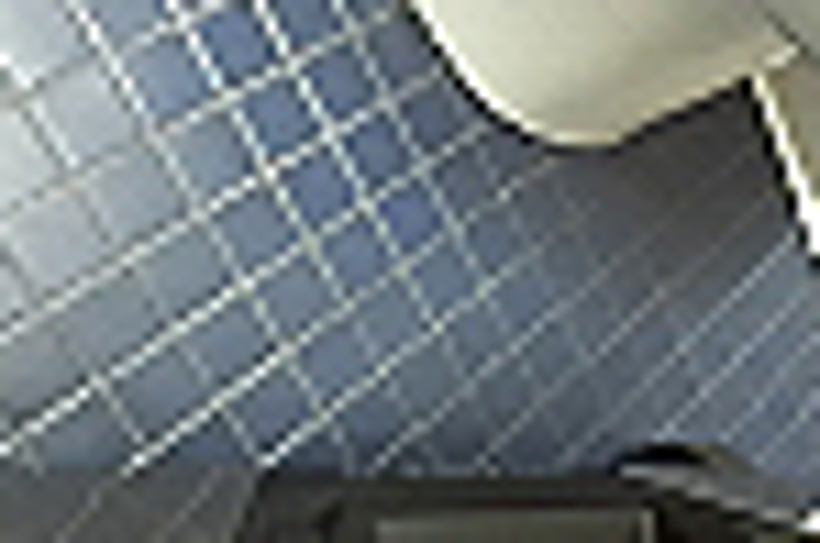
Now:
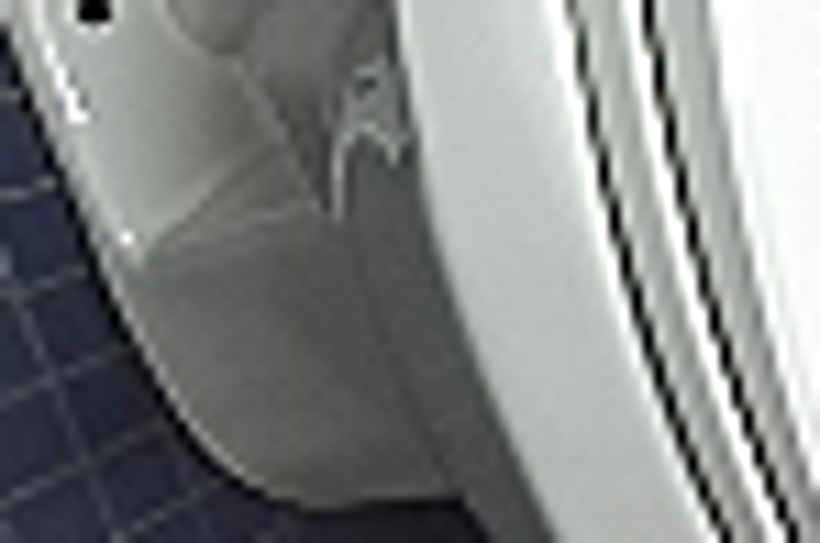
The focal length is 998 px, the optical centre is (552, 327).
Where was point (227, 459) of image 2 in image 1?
[495, 98]
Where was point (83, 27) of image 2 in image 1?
out of view
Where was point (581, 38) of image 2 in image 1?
out of view
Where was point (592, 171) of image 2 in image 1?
out of view
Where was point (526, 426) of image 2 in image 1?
out of view
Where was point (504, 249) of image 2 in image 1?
out of view
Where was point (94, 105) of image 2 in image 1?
out of view
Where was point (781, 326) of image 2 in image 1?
out of view
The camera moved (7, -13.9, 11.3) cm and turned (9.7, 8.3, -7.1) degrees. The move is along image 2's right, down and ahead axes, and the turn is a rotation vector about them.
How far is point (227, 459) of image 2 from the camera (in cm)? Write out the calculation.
In image 1: (495, 98)
Lens distortion: small
With the camera's turn undone = (495, 98) rotated by (-9.7, -8.3, 7.1) degrees = (369, 254)
Shift in y = 254 − 459 = -205 px
Pixels from centre = 254 − 327 = -73 px
Depth = (focal length × move down − pixels from centre × move ahead) / shift = (998 × (-13.9) − (-73) × 11.3) / (-205) = (-13872.2 − (-824.9)) / (-205) = -13047.3 / (-205) = 63.6 cm
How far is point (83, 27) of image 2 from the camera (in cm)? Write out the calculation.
In image 1: out of view, so can't triangulate
Depth by eye ≈ 55.8 cm
